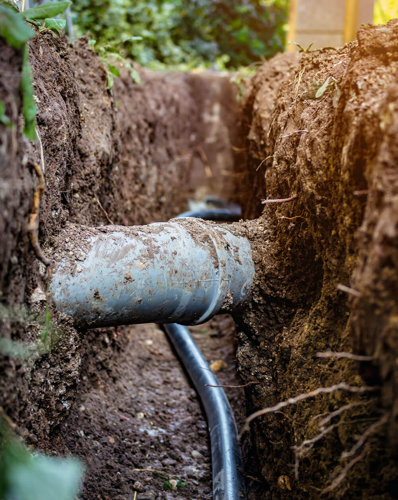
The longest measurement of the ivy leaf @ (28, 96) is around 9.5 centimeters.
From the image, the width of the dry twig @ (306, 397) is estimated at 0.6 centimeters.
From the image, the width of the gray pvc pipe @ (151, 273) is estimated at 12.4 centimeters.
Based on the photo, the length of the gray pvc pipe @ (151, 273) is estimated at 25.9 centimeters.
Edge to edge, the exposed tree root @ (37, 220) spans 1.1 centimeters.
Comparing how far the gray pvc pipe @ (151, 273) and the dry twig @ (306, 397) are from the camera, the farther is the gray pvc pipe.
